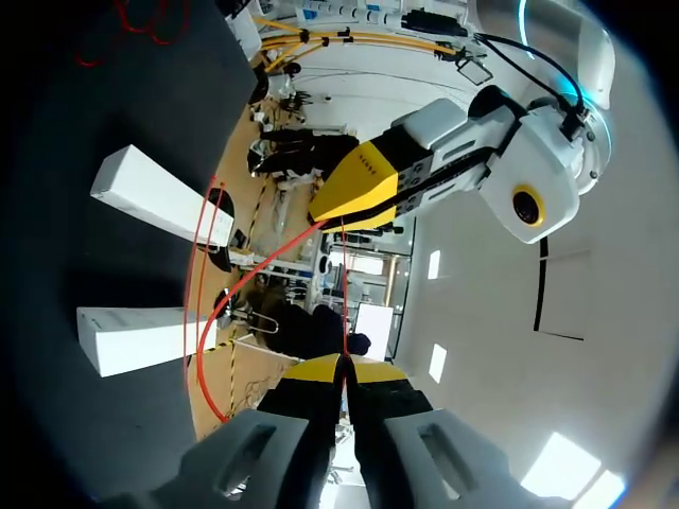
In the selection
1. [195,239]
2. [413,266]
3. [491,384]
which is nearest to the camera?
[195,239]

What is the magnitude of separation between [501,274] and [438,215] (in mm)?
3014

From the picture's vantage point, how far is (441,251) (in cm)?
426.2

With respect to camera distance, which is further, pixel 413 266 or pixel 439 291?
pixel 413 266

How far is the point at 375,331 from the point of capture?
2.104 meters

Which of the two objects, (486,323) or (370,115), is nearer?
(486,323)

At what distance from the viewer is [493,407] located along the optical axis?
1.465 meters

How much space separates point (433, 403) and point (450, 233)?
10.046ft

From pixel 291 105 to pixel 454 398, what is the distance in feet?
13.712

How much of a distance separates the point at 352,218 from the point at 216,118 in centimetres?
50.3

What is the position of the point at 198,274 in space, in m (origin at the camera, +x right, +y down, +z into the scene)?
(-1.072, 0.107, 1.387)

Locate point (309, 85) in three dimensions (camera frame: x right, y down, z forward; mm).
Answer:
(-424, -2055, 2027)

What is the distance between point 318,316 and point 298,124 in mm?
2363

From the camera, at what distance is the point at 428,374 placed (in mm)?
3507

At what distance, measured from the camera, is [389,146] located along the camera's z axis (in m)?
0.100

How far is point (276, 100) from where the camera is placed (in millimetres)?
1796

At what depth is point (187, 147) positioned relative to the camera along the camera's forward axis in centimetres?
33.1

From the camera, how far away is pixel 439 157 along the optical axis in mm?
100

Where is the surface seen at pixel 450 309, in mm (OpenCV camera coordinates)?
(1738, 821, 3351)

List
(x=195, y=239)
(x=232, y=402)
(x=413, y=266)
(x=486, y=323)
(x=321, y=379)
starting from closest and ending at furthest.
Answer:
(x=321, y=379), (x=195, y=239), (x=232, y=402), (x=486, y=323), (x=413, y=266)

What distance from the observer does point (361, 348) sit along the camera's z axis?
1.570 metres

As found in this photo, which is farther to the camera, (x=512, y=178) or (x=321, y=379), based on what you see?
(x=512, y=178)

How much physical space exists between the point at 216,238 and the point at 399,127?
38.1 cm
